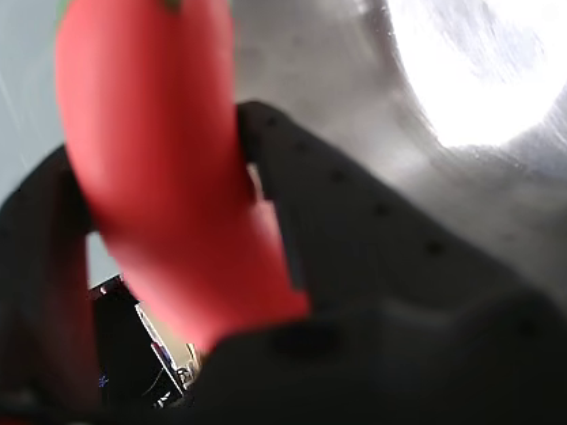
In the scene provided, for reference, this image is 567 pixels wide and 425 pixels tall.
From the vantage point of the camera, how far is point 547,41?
19.2cm

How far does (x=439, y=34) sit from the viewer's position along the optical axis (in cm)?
22.5

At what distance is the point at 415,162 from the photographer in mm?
246

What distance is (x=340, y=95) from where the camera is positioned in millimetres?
247

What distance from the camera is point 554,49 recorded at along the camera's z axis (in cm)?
19.2

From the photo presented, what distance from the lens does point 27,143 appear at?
0.437 metres

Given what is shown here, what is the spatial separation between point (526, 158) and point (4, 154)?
0.385 m

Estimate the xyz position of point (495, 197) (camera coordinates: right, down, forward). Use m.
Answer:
(0.086, -0.005, 0.226)

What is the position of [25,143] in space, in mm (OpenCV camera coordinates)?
(-208, -54, 435)

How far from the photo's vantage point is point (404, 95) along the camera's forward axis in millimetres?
249

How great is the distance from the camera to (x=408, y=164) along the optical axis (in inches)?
9.68

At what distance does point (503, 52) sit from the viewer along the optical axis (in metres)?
0.209

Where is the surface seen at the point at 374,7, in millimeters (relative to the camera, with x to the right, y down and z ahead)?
(40, -88, 238)
